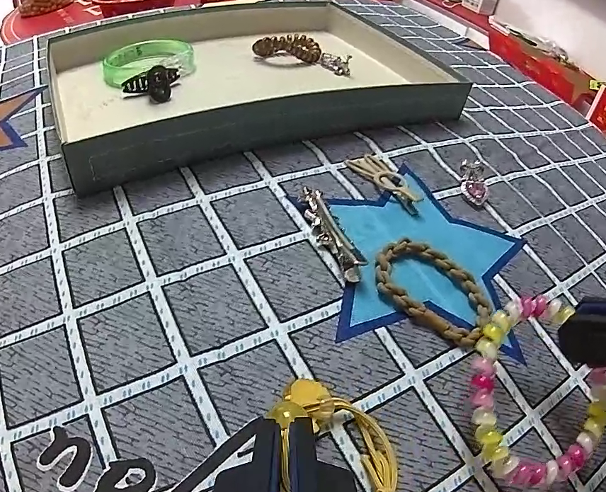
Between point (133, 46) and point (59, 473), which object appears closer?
point (59, 473)

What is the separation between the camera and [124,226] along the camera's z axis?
0.203 meters

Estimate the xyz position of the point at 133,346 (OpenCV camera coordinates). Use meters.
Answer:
(-0.067, 0.038, 0.160)

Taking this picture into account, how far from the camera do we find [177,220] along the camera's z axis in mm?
210

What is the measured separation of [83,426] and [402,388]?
0.123m

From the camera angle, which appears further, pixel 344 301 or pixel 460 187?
pixel 460 187

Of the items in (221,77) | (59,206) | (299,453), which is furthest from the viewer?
(221,77)

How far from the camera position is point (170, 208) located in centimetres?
21.6

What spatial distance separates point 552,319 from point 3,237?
26.2 centimetres

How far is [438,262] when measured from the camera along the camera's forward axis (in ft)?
0.686

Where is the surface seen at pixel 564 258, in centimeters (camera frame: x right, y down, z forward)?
(16.1, 0.1, 23.5)

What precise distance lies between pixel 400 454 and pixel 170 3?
0.875 m

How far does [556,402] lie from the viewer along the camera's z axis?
165 millimetres

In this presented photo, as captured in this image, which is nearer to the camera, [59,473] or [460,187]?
[59,473]

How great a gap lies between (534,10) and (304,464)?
2354mm

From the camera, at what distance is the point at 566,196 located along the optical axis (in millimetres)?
288

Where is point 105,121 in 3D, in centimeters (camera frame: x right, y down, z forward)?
(-13.1, -8.9, 26.8)

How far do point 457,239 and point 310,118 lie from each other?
0.371 feet

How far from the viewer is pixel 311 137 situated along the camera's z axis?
275mm

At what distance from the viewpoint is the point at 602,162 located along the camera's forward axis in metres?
0.352

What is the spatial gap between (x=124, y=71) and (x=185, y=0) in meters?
0.810

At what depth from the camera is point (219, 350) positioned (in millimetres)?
164

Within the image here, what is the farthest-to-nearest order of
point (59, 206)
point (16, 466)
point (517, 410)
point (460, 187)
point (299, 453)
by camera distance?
point (460, 187) > point (59, 206) > point (517, 410) > point (16, 466) > point (299, 453)
